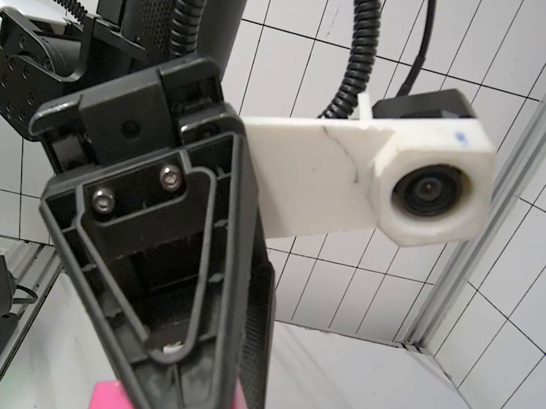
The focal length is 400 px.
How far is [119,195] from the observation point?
0.12 m

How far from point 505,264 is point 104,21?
30.22 inches

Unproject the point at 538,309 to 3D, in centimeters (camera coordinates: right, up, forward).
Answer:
(39.0, -15.3, 70.4)

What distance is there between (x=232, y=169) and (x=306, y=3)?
1.890ft

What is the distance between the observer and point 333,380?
0.69 meters

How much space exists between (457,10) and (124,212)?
691 mm

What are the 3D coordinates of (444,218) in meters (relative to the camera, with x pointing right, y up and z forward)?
(0.055, -0.005, 0.152)

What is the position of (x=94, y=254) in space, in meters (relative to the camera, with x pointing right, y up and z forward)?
(-0.049, -0.013, 0.101)

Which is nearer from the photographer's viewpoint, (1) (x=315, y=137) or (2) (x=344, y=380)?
(1) (x=315, y=137)

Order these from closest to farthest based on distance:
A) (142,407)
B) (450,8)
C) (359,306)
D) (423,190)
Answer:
(142,407) → (423,190) → (450,8) → (359,306)

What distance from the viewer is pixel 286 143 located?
153 mm

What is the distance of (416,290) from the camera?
873 mm

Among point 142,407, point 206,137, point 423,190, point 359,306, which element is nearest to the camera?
point 142,407

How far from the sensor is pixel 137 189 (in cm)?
12.0

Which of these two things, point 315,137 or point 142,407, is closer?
point 142,407

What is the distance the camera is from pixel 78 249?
10.8 centimetres

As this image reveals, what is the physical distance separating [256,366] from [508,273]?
0.75 meters

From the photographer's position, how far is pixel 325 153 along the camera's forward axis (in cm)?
15.4

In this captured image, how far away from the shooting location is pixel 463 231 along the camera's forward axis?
0.501 feet

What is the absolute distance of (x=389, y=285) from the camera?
0.86m

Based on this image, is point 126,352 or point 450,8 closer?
point 126,352

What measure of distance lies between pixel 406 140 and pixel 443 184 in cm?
1.9

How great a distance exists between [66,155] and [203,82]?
0.05 m
